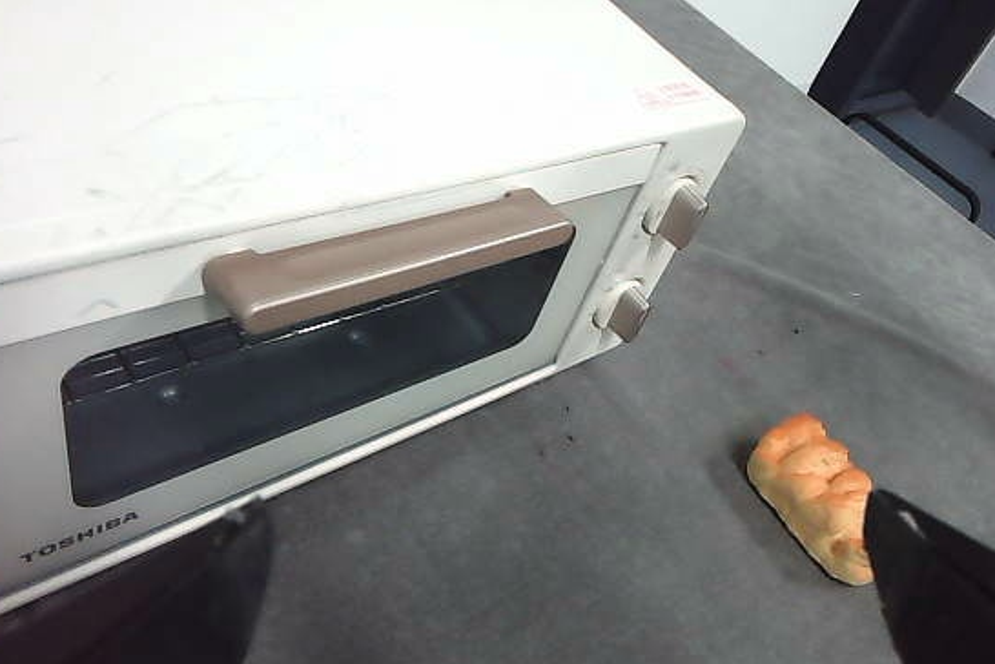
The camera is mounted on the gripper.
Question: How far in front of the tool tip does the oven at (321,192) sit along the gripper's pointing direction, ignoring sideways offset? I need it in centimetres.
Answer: roughly 16.1 centimetres

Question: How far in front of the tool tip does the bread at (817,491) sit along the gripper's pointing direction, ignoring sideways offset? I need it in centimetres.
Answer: roughly 32.2 centimetres

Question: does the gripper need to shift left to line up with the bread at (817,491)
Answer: no

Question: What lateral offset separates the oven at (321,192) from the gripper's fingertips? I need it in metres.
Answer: 0.082 metres left

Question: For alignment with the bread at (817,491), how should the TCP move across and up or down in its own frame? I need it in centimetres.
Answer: 14.5 centimetres right and 19.8 centimetres down

